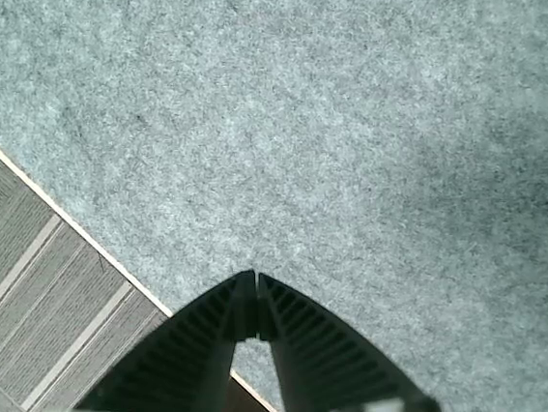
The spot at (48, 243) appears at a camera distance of 103.6 cm.
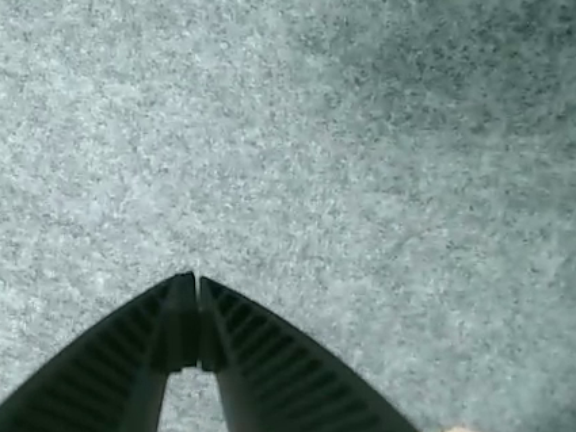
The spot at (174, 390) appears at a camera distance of 25.4 cm.
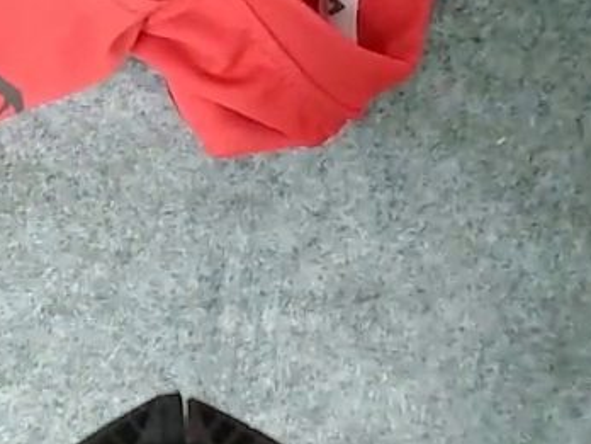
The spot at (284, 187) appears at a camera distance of 21.6 cm.
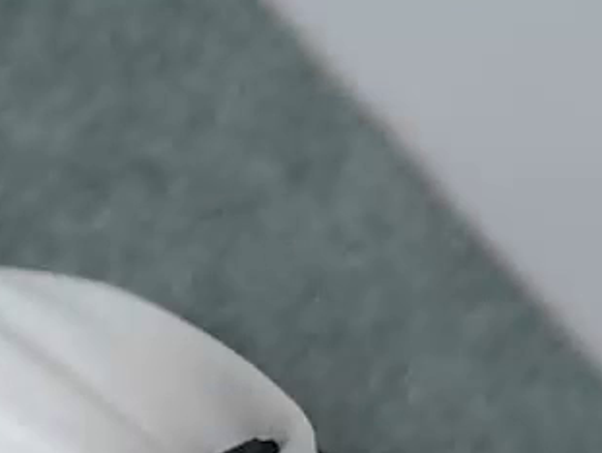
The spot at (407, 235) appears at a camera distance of 34.7 cm.
